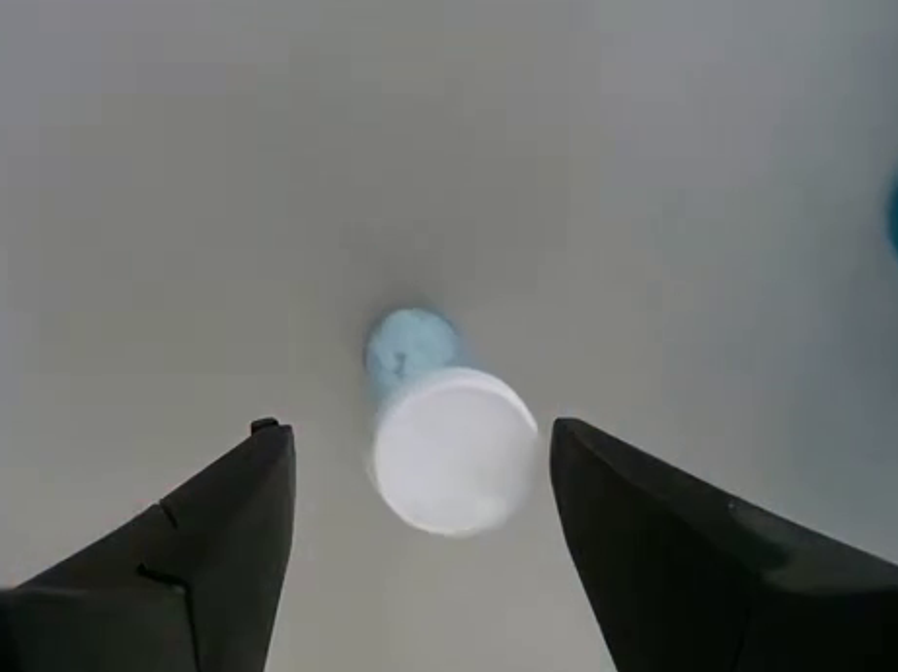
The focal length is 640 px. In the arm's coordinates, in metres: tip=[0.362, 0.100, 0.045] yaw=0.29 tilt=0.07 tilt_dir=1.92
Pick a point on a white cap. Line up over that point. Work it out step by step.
White cap: at (454, 452)
Where the gripper would land: (440, 456)
Gap right in the image ≈ 0.002 m
Gap up in the image ≈ 0.006 m
Image right, in the arm's axes = (cos(yaw), sin(yaw)) = (cos(0.29), sin(0.29)) = (0.958, 0.286)
Image up, in the arm's axes = (-sin(yaw), cos(yaw)) = (-0.286, 0.958)
Move = gap right × image right + gap up × image up = 0.002 × (0.958, 0.286) + 0.006 × (-0.286, 0.958) = (0.000, 0.006) m
New position = tip + move = (0.362, 0.100) + (0.000, 0.006) = (0.362, 0.106) m
Distance to move = √(0.000² + 0.006²) = 0.006 m
Lined up before moving (within 0.02 m)? 0.006 < 0.02, so yes
